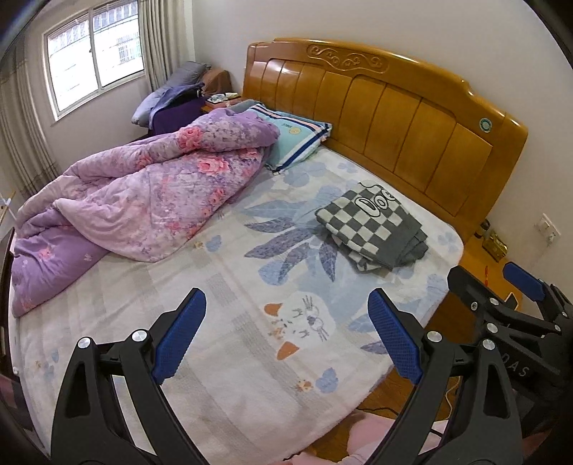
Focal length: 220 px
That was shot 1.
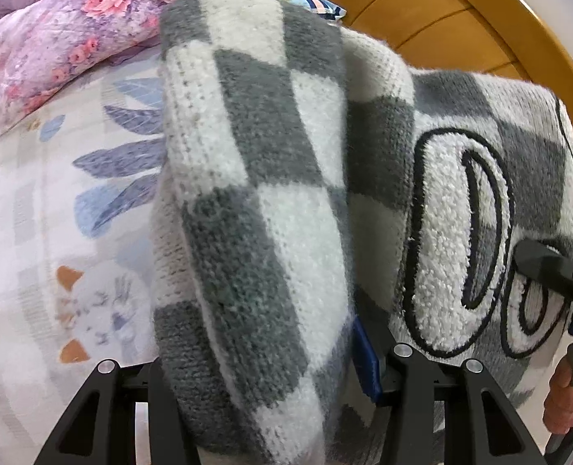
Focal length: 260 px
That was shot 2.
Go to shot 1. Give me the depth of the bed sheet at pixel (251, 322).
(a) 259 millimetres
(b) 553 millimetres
(b) 553 millimetres
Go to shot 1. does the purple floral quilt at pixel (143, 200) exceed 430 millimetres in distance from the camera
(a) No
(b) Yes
(b) Yes
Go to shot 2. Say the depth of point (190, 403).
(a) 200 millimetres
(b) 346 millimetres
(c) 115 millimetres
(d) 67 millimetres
(d) 67 millimetres
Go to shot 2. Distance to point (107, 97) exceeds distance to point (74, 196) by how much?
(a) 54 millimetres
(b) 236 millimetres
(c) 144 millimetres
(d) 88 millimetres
(a) 54 millimetres
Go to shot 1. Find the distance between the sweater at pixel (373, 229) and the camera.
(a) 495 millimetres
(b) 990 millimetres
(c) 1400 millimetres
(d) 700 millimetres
(d) 700 millimetres
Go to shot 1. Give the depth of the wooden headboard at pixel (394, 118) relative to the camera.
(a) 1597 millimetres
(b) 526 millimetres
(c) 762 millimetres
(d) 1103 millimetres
(c) 762 millimetres
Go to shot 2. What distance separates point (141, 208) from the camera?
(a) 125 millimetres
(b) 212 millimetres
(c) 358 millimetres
(c) 358 millimetres
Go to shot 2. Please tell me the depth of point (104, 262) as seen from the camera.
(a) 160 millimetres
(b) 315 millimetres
(b) 315 millimetres
